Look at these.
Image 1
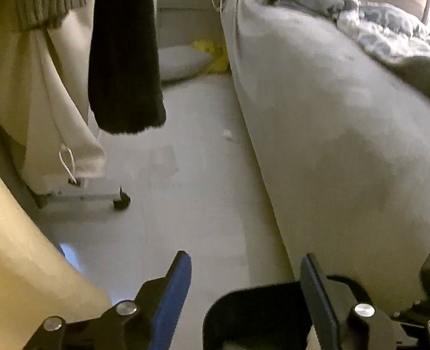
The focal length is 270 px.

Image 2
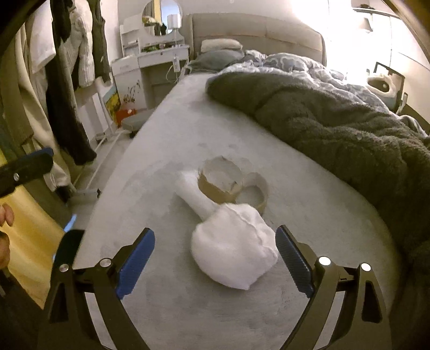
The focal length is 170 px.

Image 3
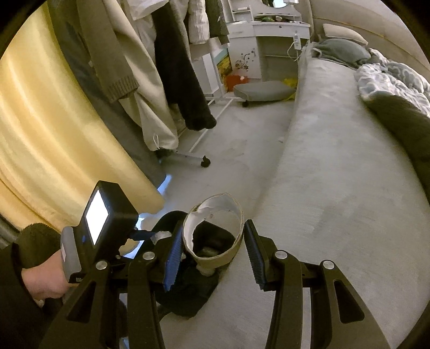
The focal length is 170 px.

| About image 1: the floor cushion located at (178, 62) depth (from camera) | 1169 millimeters. |
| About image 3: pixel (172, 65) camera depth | 413 millimeters. |
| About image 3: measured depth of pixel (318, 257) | 135 millimeters. |
